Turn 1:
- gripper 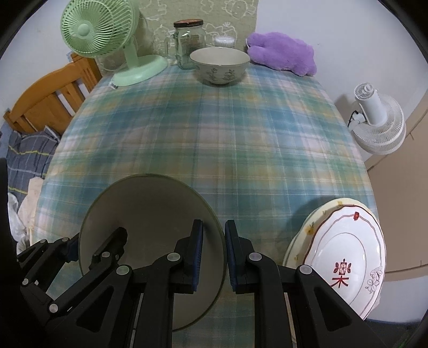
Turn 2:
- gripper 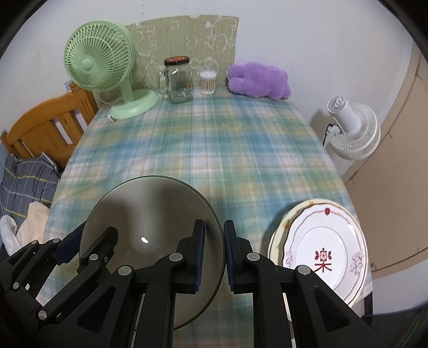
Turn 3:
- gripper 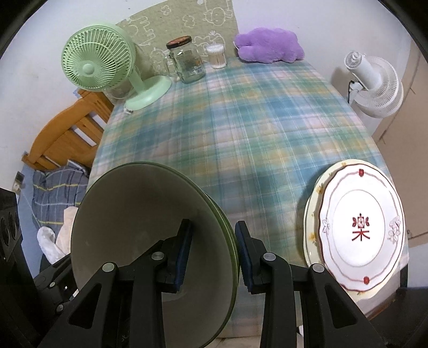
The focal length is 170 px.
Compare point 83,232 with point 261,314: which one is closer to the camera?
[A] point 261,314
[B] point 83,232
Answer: [B] point 83,232
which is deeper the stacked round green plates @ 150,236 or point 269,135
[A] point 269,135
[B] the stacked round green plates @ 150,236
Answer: [A] point 269,135
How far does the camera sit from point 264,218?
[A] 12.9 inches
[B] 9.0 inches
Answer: [B] 9.0 inches
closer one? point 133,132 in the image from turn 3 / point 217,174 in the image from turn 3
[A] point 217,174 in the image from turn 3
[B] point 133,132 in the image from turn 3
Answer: [A] point 217,174 in the image from turn 3
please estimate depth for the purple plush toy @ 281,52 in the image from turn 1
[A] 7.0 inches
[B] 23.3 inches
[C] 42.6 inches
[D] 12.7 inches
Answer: [D] 12.7 inches
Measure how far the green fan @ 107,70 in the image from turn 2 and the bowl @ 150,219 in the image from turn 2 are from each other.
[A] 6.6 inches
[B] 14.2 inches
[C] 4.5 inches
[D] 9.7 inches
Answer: [B] 14.2 inches
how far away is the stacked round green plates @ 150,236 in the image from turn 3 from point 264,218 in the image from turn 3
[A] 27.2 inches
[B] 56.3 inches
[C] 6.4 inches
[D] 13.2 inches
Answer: [C] 6.4 inches
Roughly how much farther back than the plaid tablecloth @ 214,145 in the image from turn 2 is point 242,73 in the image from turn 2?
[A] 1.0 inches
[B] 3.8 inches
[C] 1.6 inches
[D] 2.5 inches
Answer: [B] 3.8 inches
